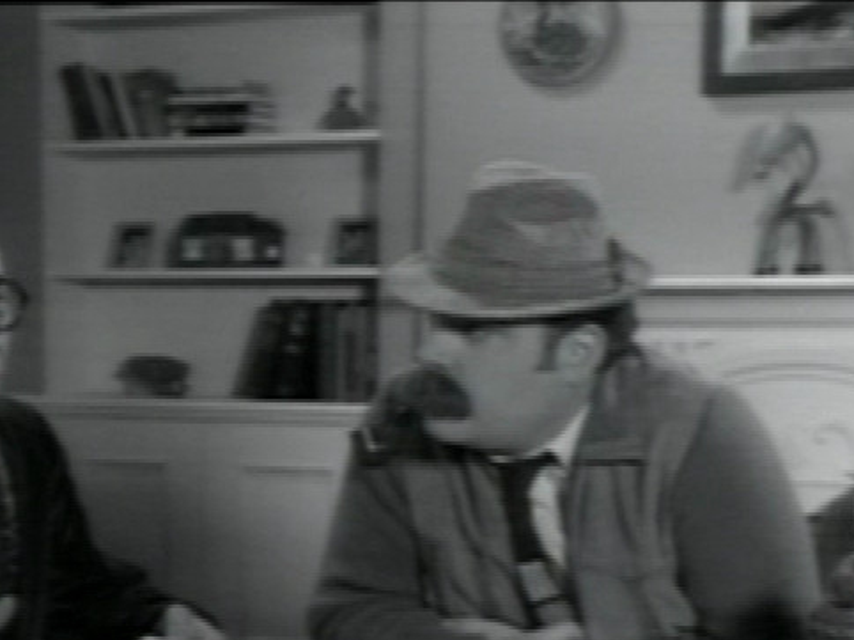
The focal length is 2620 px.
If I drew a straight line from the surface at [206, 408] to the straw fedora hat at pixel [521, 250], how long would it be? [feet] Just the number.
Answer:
1.2
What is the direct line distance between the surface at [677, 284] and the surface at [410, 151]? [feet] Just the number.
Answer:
1.1
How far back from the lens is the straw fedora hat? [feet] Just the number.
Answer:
9.2
